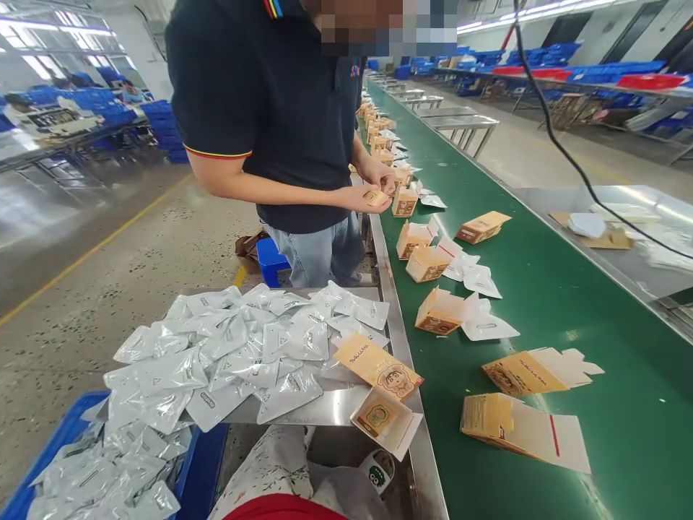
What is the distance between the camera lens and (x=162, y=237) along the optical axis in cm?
215.7

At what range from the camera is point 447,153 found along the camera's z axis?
4.956 feet

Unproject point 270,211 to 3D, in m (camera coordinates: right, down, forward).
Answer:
(-0.219, -0.184, 0.640)

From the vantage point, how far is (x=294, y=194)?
1.708ft

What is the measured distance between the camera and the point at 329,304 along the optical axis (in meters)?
0.588

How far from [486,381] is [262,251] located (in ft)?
3.767

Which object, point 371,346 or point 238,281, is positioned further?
point 238,281

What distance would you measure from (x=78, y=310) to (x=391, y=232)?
237.5cm

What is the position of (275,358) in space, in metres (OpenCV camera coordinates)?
(-0.149, 0.273, 0.461)

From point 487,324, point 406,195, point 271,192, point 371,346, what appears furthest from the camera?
point 406,195

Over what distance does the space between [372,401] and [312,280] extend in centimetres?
57.2

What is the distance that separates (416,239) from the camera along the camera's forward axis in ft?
2.243

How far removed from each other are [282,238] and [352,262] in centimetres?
56.5

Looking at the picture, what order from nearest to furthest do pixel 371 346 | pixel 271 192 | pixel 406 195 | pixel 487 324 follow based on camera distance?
1. pixel 371 346
2. pixel 271 192
3. pixel 487 324
4. pixel 406 195

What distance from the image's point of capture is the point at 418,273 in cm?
67.2

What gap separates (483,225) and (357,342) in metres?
0.697

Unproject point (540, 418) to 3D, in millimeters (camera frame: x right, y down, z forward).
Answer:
(285, 311, 355)

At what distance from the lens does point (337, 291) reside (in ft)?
2.124

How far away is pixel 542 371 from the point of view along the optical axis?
37.8 cm

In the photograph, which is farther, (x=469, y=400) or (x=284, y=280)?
(x=284, y=280)

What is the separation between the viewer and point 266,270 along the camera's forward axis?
1174mm

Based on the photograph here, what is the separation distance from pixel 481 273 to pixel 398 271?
23.3 centimetres
